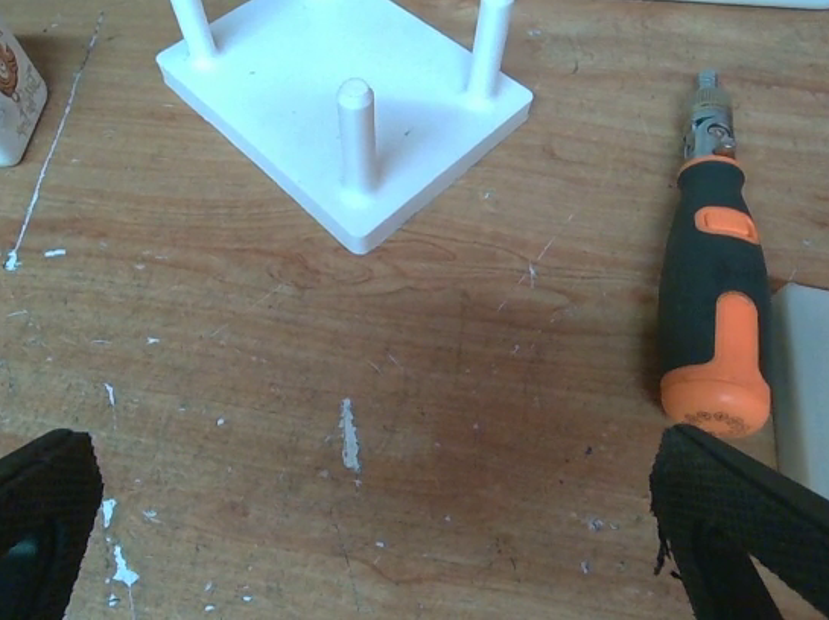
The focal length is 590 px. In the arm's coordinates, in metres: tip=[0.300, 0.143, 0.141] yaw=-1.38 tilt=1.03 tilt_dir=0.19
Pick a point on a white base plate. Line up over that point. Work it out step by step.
White base plate: pixel (294, 41)
Spot straight below the gripper: (380, 544)
Gap right in the image ≈ -0.046 m
Gap up in the image ≈ 0.237 m
Image right, in the arm's axes = (cos(yaw), sin(yaw)) = (cos(-1.38), sin(-1.38)) = (0.190, -0.982)
Image up, in the arm's axes = (-sin(yaw), cos(yaw)) = (0.982, 0.190)
Move = gap right × image right + gap up × image up = -0.046 × (0.190, -0.982) + 0.237 × (0.982, 0.190) = (0.224, 0.090) m
Goal = tip + move = (0.300, 0.143) + (0.224, 0.090) = (0.524, 0.233) m
Length of the move = √(0.224² + 0.090²) = 0.241 m
Lined up before the move (within 0.02 m)? 0.241 ≥ 0.02, so no
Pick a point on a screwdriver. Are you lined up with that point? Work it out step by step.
Screwdriver: pixel (714, 292)
Spot straight below the gripper: (380, 544)
Gap right in the image ≈ 0.121 m
Gap up in the image ≈ 0.078 m
Image right, in the arm's axes = (cos(yaw), sin(yaw)) = (cos(-1.38), sin(-1.38)) = (0.190, -0.982)
Image up, in the arm's axes = (-sin(yaw), cos(yaw)) = (0.982, 0.190)
Move = gap right × image right + gap up × image up = 0.121 × (0.190, -0.982) + 0.078 × (0.982, 0.190) = (0.100, -0.104) m
Goal = tip + move = (0.300, 0.143) + (0.100, -0.104) = (0.400, 0.039) m
Length of the move = √(0.100² + (-0.104)²) = 0.144 m
Lined up (within 0.02 m)? 0.144 ≥ 0.02, so no
